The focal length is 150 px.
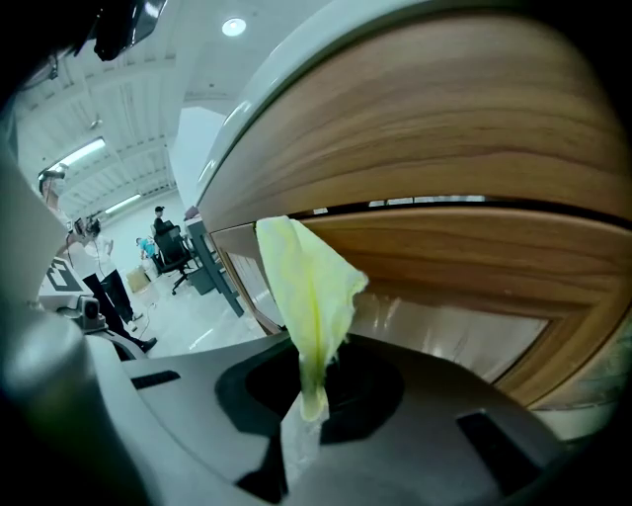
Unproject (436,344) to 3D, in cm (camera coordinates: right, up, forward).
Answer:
(8.1, -5.9, 7.5)

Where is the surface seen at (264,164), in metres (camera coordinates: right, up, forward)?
(-0.035, 0.063, 0.091)

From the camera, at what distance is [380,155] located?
48 millimetres

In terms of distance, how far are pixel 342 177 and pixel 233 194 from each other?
5.12 inches

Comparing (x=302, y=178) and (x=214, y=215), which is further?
(x=214, y=215)

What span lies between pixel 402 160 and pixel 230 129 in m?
0.127

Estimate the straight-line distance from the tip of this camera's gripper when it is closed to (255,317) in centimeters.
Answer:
39.3

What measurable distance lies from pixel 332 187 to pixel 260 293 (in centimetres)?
25.2

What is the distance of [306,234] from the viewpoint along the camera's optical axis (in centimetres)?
9.8

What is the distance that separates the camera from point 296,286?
92 mm

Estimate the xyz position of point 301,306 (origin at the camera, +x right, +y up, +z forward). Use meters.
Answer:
(-0.008, -0.031, 0.088)

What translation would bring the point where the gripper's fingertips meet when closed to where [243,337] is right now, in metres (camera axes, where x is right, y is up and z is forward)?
(-0.474, -0.495, 0.763)

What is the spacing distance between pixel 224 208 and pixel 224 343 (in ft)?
3.563

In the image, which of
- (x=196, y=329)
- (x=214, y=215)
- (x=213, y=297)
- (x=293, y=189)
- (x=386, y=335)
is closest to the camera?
(x=293, y=189)

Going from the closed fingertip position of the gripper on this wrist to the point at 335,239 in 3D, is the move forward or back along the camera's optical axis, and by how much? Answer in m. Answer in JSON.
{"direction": "back", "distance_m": 0.023}

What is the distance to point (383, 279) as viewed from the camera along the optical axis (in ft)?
0.253

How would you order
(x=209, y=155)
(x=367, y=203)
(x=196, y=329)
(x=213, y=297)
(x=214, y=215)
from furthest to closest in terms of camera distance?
(x=213, y=297), (x=196, y=329), (x=214, y=215), (x=209, y=155), (x=367, y=203)

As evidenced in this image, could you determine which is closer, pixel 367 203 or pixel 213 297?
pixel 367 203

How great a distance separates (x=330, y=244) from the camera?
8.8 centimetres

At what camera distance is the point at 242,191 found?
0.126m

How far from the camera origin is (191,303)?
4.845 feet

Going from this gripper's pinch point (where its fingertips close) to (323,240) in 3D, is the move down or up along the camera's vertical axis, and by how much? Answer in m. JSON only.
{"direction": "up", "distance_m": 0.063}

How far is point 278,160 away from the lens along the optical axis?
0.081m

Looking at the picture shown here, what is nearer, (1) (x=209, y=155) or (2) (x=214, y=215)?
(1) (x=209, y=155)

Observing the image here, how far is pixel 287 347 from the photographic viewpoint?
0.249 ft

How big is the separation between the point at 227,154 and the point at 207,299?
1871 millimetres

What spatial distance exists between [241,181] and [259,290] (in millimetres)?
198
